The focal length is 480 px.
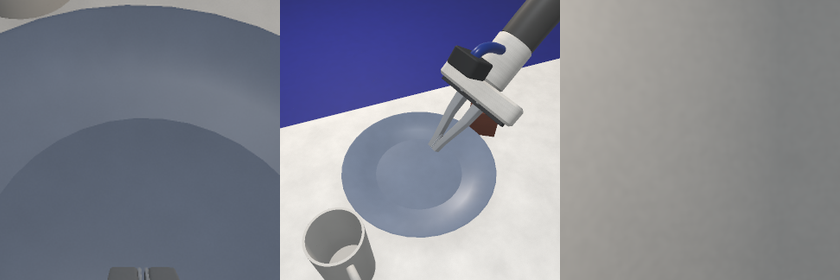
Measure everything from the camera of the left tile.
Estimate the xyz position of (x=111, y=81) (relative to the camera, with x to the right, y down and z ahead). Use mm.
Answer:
(-14, -29, 239)

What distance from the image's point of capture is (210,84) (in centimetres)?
24.3

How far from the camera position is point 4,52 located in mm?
226

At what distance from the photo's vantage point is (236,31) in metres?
0.246

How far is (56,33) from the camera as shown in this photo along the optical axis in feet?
0.771

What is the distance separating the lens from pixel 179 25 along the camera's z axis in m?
0.246

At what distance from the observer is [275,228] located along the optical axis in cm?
21.6

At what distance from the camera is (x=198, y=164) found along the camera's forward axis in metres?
0.228

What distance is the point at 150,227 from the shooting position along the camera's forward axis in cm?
21.0

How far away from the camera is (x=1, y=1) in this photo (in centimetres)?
25.5
